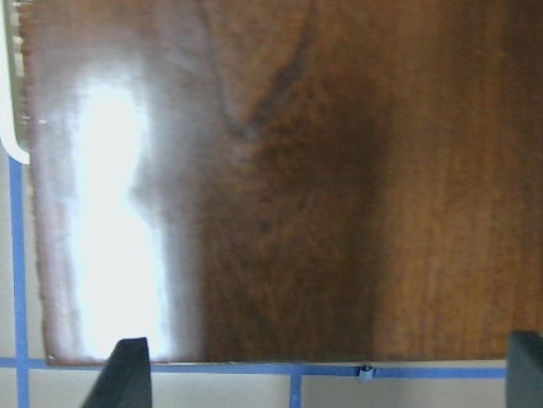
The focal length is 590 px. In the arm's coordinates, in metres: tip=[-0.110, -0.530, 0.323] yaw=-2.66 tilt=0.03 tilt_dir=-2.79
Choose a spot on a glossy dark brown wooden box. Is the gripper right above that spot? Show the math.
Glossy dark brown wooden box: pixel (302, 46)
Spot straight below the gripper: (298, 226)
Error right in the image ≈ 0.003 m
Error up in the image ≈ 0.086 m
Image right, in the arm's axes = (cos(yaw), sin(yaw)) = (cos(-2.66), sin(-2.66)) = (-0.886, -0.463)
Image up, in the arm's axes = (-sin(yaw), cos(yaw)) = (0.463, -0.886)
Move = error right × image right + error up × image up = 0.003 × (-0.886, -0.463) + 0.086 × (0.463, -0.886) = (0.037, -0.078) m
Goal = tip + move = (-0.110, -0.530) + (0.037, -0.078) = (-0.073, -0.608) m
Length of the move = √(0.037² + (-0.078)²) = 0.086 m
Lined up (within 0.02 m)? 0.086 ≥ 0.02, so no
